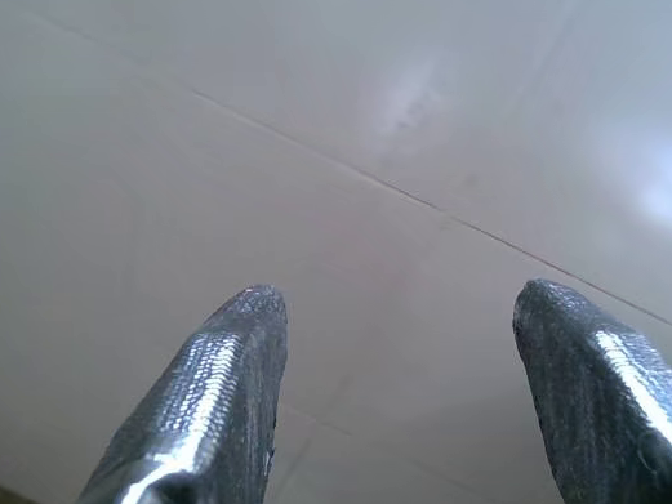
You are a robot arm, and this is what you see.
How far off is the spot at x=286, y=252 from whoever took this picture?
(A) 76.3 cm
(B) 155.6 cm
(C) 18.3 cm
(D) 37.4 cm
D
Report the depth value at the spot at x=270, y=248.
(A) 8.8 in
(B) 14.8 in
B
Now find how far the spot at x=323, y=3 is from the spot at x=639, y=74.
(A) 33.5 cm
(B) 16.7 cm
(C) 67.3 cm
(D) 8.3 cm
B
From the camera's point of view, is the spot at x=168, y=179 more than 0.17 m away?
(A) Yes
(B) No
A
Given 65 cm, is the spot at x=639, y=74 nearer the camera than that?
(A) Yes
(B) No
A
